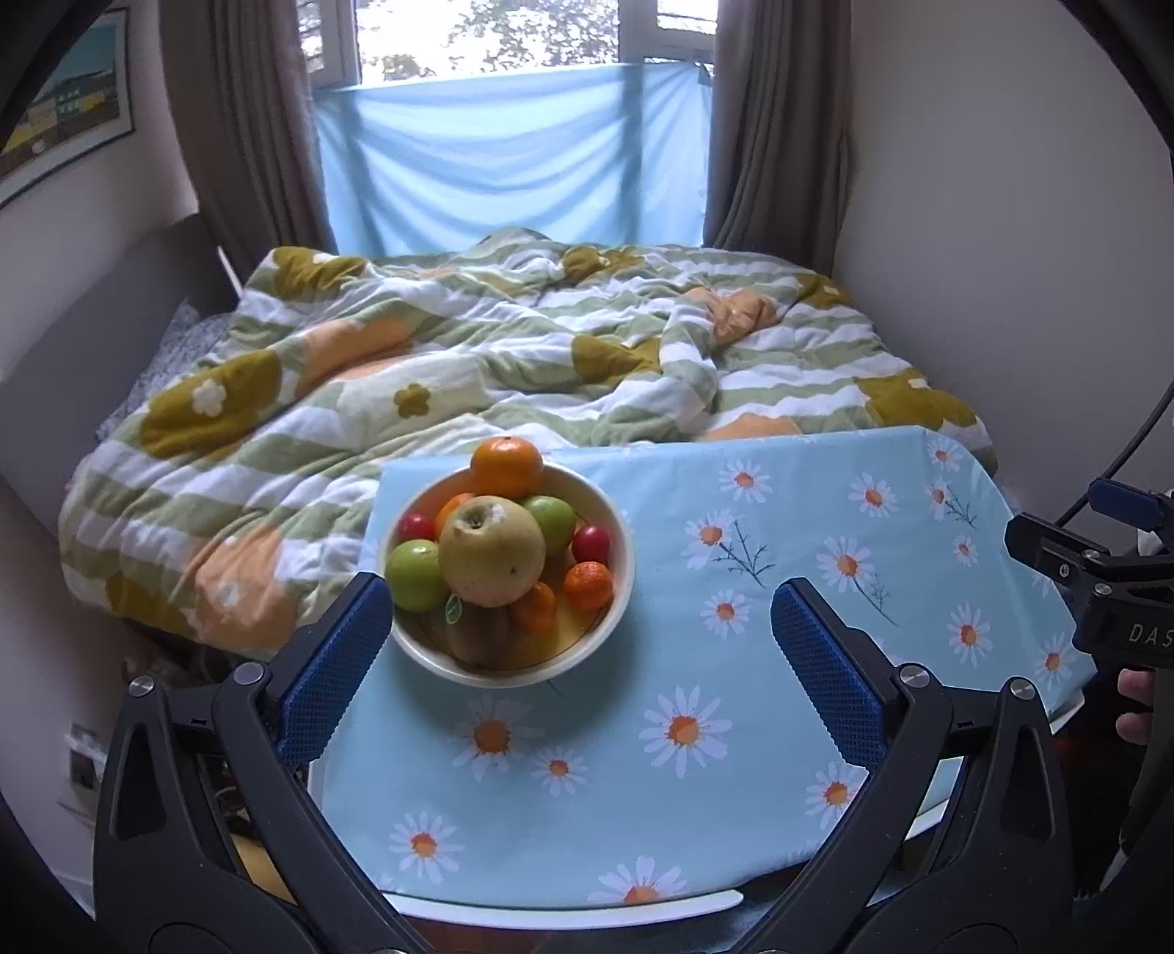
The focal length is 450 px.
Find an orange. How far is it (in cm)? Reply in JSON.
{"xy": [507, 465], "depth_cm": 34.5}
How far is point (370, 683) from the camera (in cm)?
28.2
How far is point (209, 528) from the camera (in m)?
0.559
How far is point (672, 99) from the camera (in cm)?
112.7
